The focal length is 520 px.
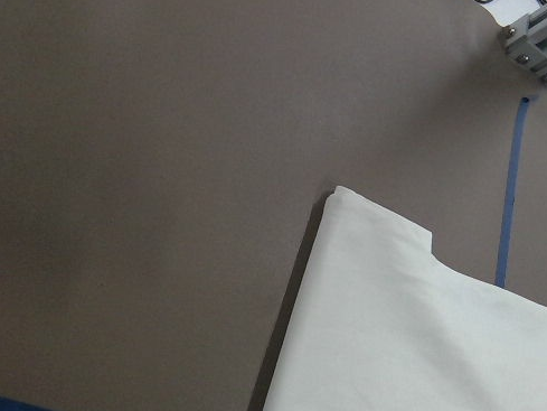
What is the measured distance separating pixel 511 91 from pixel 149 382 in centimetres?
37.8

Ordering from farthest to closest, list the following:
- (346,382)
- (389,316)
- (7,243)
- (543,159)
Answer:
(543,159) → (389,316) → (346,382) → (7,243)

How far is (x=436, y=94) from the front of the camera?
40.4 centimetres

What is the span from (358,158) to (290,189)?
0.198 ft

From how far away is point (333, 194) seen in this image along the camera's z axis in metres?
0.335

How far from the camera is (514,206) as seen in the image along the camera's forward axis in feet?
1.343

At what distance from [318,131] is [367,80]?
0.212ft

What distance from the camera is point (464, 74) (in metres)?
0.425

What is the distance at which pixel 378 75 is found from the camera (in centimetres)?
38.3

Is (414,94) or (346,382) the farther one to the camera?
(414,94)

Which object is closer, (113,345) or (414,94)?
(113,345)

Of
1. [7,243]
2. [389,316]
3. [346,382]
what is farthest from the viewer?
[389,316]

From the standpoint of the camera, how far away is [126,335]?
0.259m

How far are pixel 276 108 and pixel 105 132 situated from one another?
0.108 meters

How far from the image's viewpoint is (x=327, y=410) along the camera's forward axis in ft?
0.951

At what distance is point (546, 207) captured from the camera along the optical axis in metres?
0.427

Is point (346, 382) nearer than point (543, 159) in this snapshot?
Yes

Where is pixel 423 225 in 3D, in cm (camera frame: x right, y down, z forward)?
(10.6, 1.4, 36.3)

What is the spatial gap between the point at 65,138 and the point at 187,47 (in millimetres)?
93

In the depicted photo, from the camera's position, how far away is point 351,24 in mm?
385

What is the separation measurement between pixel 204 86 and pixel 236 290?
12.3cm

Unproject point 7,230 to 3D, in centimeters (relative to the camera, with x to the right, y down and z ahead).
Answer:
(-12.4, 1.2, 25.0)

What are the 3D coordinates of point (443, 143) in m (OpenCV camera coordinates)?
(0.130, -0.047, 0.393)
